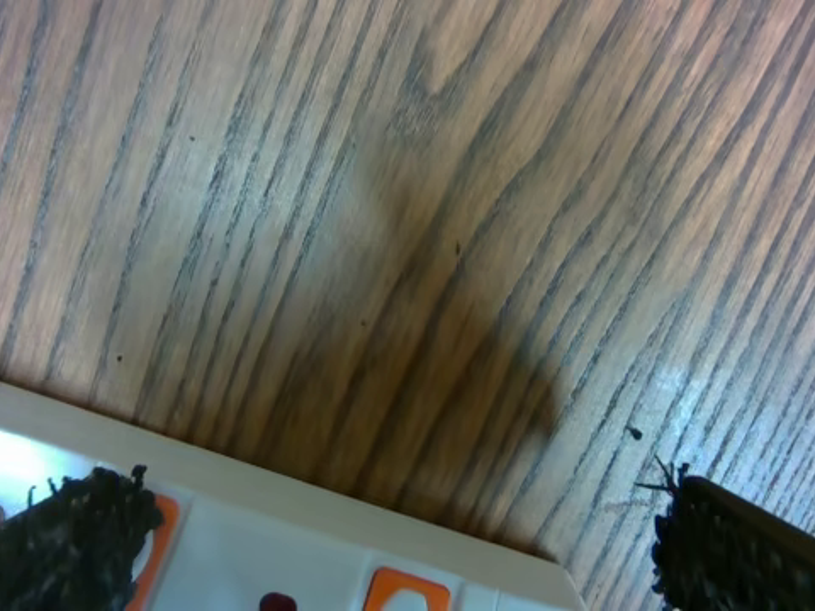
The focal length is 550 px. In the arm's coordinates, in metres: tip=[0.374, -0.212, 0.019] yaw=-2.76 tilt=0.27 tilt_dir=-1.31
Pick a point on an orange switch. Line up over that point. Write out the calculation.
Orange switch: pixel (394, 582)
Where the gripper would land: (402, 442)
Offset right in the image ≈ -0.001 m
Offset up in the image ≈ -0.019 m
Image right, in the arm's axes = (cos(yaw), sin(yaw)) = (cos(-2.76), sin(-2.76)) = (-0.928, -0.372)
Image up, in the arm's axes = (-sin(yaw), cos(yaw)) = (0.372, -0.928)
Move = offset right * image right + offset up * image up = -0.001 * (-0.928, -0.372) + (-0.019) * (0.372, -0.928) = (-0.006, 0.018) m
Goal = tip + move = (0.374, -0.212) + (-0.006, 0.018) = (0.368, -0.194) m
Length of the move = sqrt((-0.006)^2 + 0.018^2) = 0.019 m
Lined up before moving (within 0.02 m)? 0.019 < 0.02, so yes
